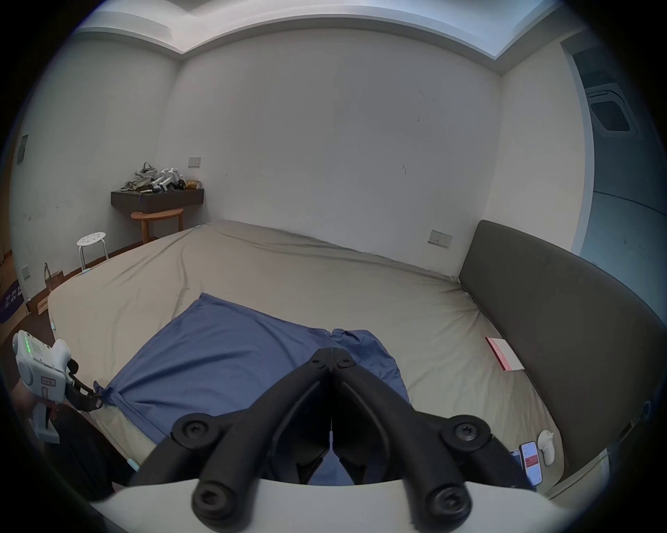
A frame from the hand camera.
depth of pixel column 423, row 173
Answer in inches. Reply in plain English. Answer: From where the picture was taken, pixel column 423, row 173 is about 45.6 in away.
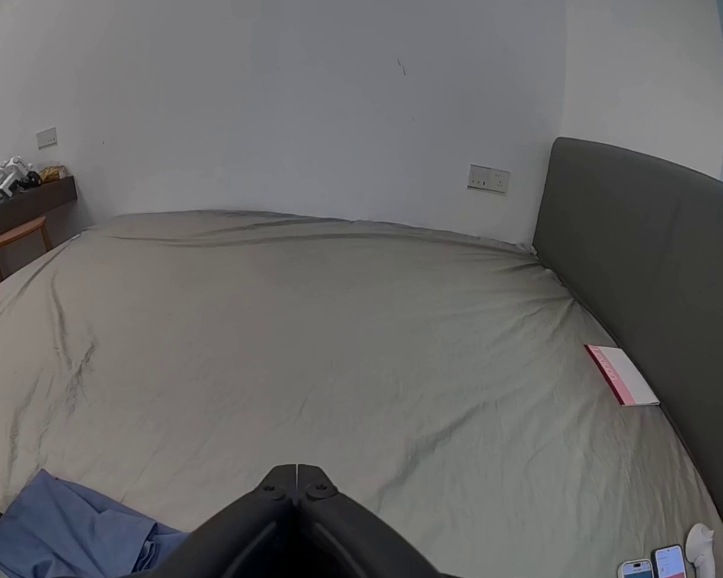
depth of pixel column 562, row 501
Answer in inches. Reply in plain English. Answer: From where the picture was taken, pixel column 562, row 501 is about 14.9 in away.
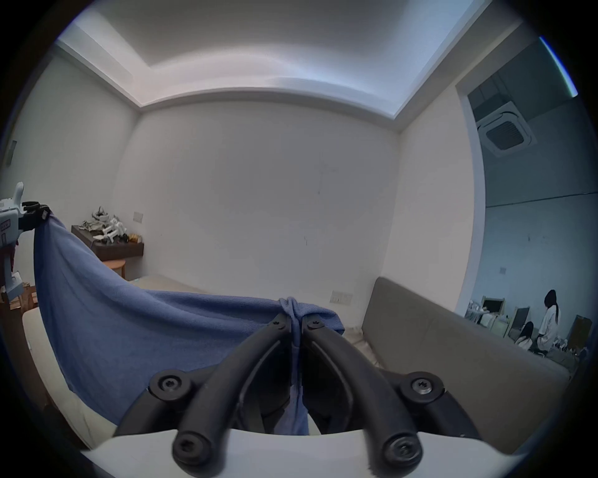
depth of pixel column 393, row 273
Answer in inches. Reply in plain English. Answer: From where the picture was taken, pixel column 393, row 273 is about 46.4 in away.
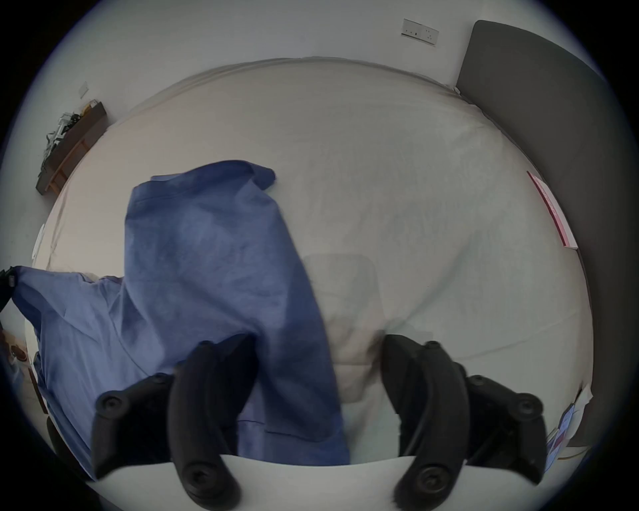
depth of pixel column 280, row 262
Answer in inches. Reply in plain English. Answer: From where the picture was taken, pixel column 280, row 262 is about 4.9 in away.
